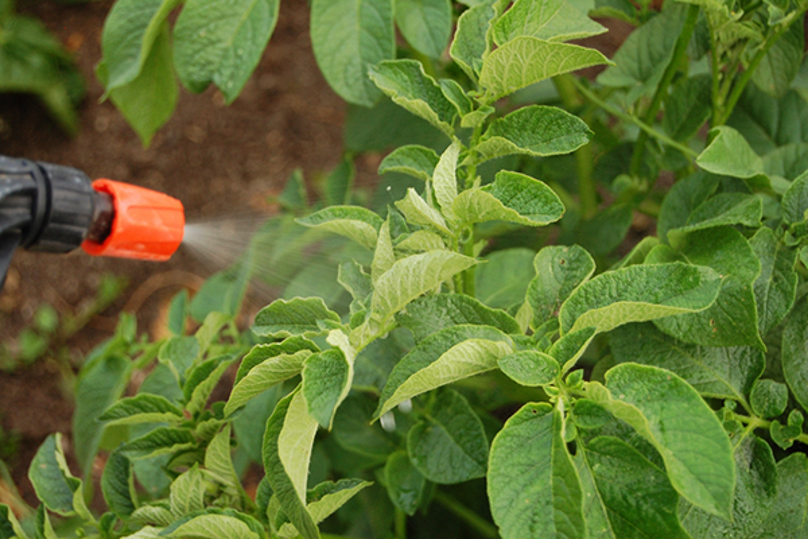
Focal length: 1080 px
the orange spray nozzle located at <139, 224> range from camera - 0.39 metres.
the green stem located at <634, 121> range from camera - 0.38 metres.
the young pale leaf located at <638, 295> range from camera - 0.30 metres.
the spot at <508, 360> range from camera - 0.29 metres.
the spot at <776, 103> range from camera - 0.41 metres.
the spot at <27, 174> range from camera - 0.37 metres.
